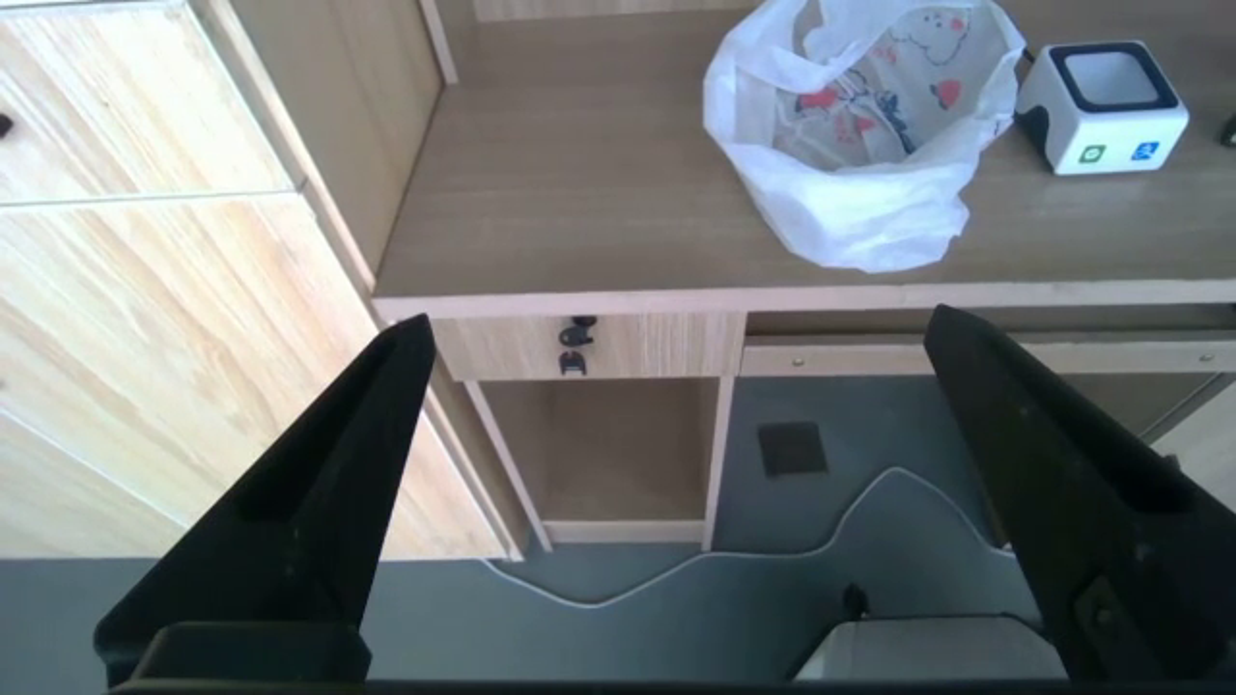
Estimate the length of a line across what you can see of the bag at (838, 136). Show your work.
Actual span ~ 23.1 cm
Edges: (711, 136), (997, 136)
Span in pixels = 997 - 711 = 286 px
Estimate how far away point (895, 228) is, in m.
0.485
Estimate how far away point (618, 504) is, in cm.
99.9
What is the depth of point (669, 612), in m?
1.023
